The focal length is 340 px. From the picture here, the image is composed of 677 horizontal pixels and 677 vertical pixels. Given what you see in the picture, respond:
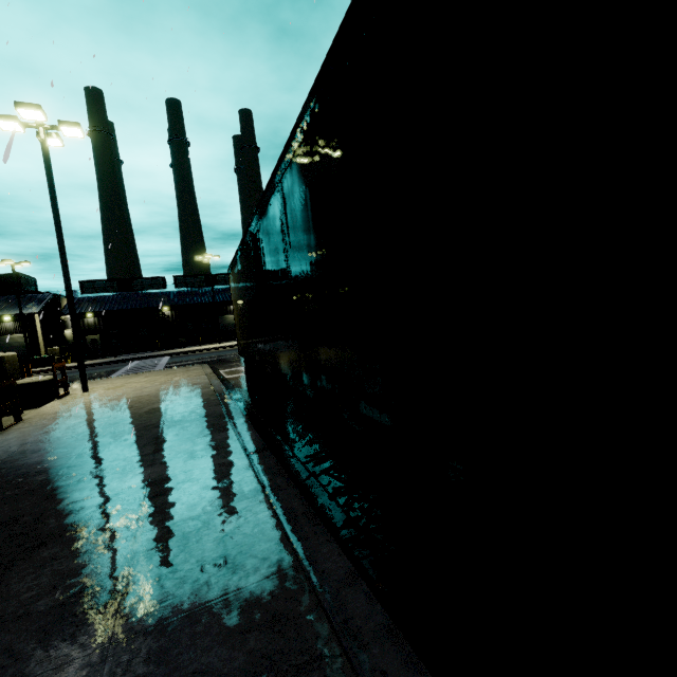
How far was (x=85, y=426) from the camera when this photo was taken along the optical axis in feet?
25.1

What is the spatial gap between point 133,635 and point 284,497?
1616mm

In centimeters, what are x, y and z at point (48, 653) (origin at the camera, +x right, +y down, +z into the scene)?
(-181, 196, 211)

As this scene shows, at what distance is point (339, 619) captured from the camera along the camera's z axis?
209 centimetres

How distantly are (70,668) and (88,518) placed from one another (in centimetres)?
200

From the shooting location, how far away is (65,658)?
206 centimetres

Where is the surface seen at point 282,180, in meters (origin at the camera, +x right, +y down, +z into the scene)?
(-0.65, -1.85, 3.96)

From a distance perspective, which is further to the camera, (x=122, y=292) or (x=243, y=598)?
(x=122, y=292)

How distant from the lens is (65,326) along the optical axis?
4125 cm

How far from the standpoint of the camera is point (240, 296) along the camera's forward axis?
9.01 m

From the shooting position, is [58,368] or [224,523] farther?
[58,368]

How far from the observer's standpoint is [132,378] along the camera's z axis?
1573 centimetres

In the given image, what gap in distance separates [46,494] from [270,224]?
4617 mm

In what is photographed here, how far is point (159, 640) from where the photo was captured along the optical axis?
211 cm

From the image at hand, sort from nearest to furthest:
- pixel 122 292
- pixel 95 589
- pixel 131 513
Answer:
pixel 95 589 → pixel 131 513 → pixel 122 292

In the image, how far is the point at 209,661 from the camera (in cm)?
194

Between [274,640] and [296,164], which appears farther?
[296,164]

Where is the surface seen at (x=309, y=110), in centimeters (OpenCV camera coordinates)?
(-25, -196, 291)

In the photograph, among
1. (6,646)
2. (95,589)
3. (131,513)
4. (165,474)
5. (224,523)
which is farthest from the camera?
(165,474)

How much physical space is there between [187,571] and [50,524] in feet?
6.98

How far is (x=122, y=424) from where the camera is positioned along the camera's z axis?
747 cm

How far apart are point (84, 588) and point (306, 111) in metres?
4.38

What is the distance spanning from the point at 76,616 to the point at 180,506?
134 centimetres
